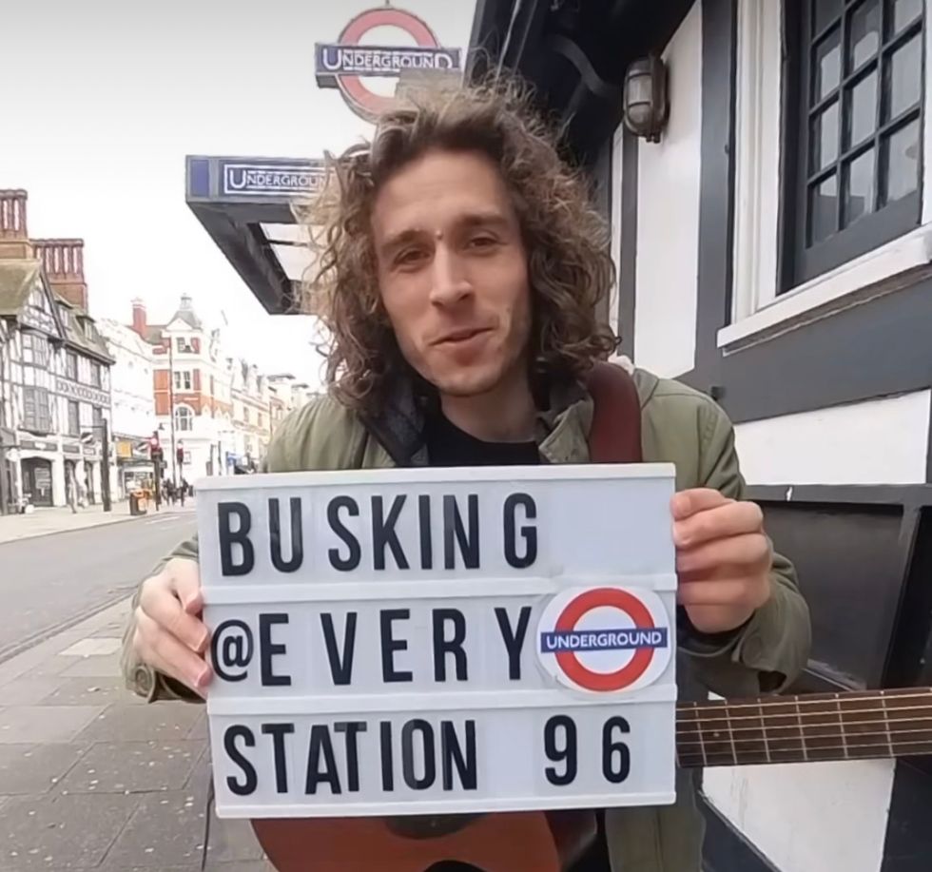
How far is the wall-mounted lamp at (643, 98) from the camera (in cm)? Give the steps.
Edge pixels: (650, 55), (650, 142)
Actual span ≈ 35.0 cm
Span in pixels = 142 − 55 = 87 px
Focal length ≈ 790 px
Depth = focal length × actual span ÷ span in pixels = 790 × 35.0 ÷ 87 = 317.8 cm
